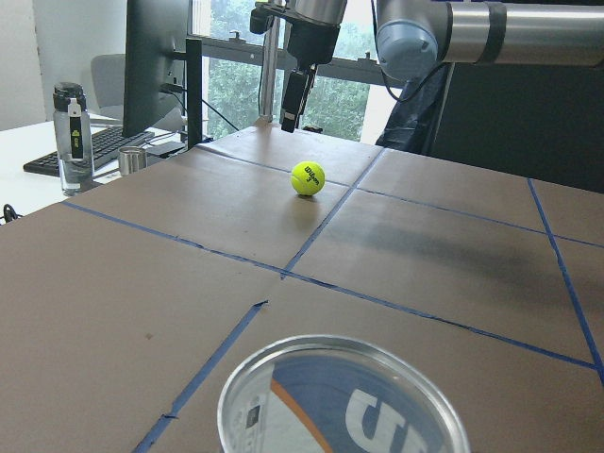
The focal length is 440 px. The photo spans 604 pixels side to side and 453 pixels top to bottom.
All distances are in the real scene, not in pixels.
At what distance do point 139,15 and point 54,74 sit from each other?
133.9cm

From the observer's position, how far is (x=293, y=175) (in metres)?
0.853

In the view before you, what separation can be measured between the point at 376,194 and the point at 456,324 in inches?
16.94

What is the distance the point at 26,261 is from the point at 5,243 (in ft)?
0.204

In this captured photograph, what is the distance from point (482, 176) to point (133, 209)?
2.923 feet

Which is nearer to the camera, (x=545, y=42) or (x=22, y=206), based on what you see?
(x=545, y=42)

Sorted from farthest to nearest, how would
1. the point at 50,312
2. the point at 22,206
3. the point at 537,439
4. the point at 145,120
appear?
1. the point at 145,120
2. the point at 22,206
3. the point at 50,312
4. the point at 537,439

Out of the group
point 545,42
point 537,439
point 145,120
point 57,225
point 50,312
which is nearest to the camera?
point 537,439

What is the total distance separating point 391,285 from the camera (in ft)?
2.007

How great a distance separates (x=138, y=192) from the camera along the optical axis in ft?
2.599

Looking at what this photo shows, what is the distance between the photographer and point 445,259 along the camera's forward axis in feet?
2.324

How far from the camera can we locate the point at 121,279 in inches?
21.49

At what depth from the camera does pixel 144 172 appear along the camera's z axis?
88.2 centimetres

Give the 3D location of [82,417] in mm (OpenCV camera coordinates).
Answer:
(-183, 157, 364)

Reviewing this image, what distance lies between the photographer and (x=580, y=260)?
768 millimetres

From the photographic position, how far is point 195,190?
83.0cm

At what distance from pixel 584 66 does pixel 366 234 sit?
1.285 feet

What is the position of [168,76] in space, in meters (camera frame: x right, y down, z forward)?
(-0.334, -0.380, 1.095)

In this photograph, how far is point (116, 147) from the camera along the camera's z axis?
116.2 cm

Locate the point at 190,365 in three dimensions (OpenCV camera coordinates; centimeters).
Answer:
(-11.0, 13.4, 43.1)

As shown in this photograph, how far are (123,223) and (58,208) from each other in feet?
0.373

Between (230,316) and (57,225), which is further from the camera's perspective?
(57,225)

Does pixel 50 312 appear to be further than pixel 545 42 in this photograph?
No
